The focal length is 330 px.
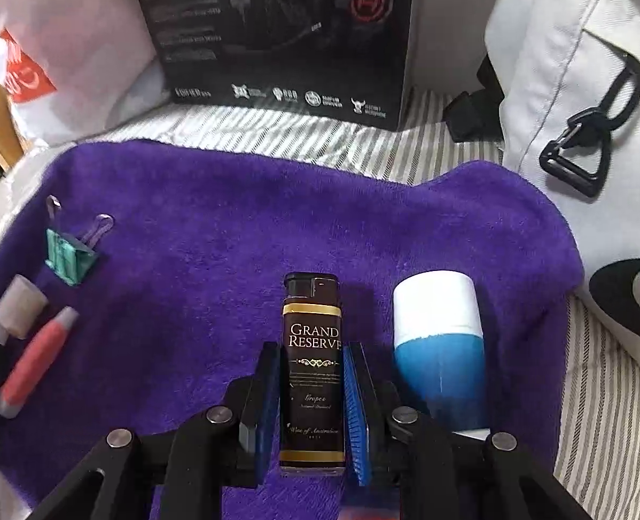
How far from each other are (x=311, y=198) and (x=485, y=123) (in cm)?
15.6

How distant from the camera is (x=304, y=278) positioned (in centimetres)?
13.2

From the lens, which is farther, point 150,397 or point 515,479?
point 150,397

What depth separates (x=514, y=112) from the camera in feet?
0.44

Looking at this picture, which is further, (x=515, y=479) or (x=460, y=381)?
(x=460, y=381)

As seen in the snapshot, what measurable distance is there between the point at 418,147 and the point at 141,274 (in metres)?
0.20

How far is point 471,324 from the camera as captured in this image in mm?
108

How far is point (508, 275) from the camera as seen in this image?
0.13 metres

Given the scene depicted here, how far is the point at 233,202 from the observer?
173mm

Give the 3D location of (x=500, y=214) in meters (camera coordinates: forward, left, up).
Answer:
(0.134, -0.083, 0.021)

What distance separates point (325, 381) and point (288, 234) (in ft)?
0.28

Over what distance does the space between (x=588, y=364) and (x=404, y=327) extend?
0.12 metres

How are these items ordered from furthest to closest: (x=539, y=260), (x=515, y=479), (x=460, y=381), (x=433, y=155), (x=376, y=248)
(x=433, y=155) > (x=376, y=248) > (x=539, y=260) > (x=460, y=381) > (x=515, y=479)

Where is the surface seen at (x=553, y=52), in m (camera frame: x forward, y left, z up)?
(0.095, -0.103, 0.092)

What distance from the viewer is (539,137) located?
0.390 feet

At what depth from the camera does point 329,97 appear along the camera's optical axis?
0.722 ft

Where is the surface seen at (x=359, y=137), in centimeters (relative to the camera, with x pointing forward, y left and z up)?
(22.6, -2.9, 8.9)

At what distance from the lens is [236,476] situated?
0.06 meters

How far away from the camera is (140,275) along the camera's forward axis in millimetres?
165

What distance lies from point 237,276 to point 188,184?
64mm

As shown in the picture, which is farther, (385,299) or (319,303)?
(385,299)

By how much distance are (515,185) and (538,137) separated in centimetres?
2.7

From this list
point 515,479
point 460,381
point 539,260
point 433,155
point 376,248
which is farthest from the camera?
point 433,155
